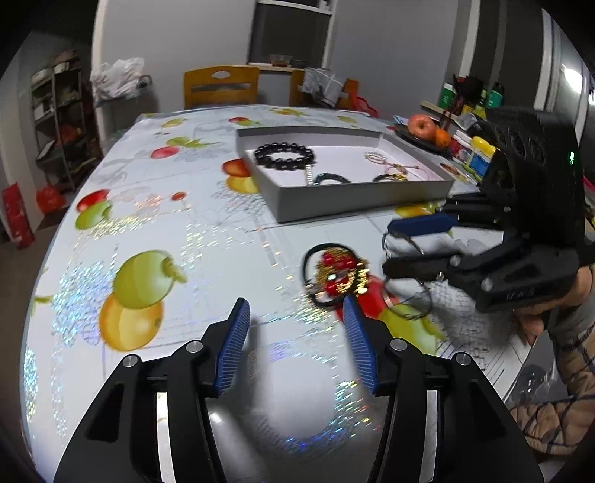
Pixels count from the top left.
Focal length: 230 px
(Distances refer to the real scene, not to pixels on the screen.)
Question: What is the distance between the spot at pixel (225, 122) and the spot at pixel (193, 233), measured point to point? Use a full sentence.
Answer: Between the spot at pixel (225, 122) and the spot at pixel (193, 233), the distance is 0.388 m.

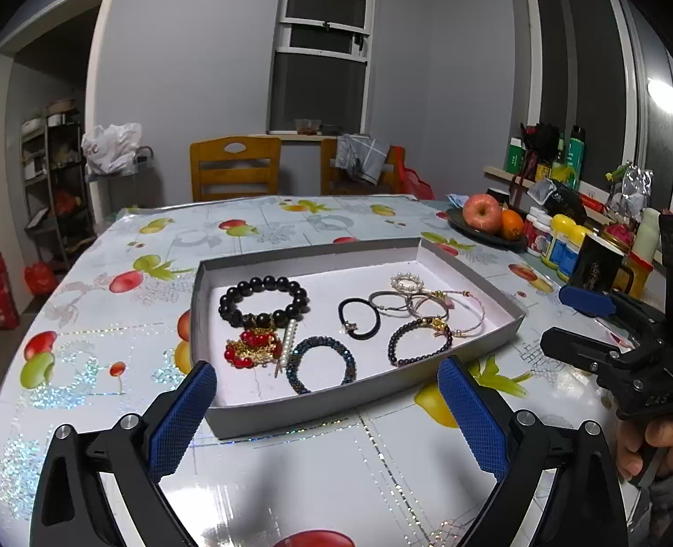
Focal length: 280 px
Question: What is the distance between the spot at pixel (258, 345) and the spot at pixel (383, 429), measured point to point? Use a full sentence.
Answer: Between the spot at pixel (258, 345) and the spot at pixel (383, 429), the distance is 0.115 m.

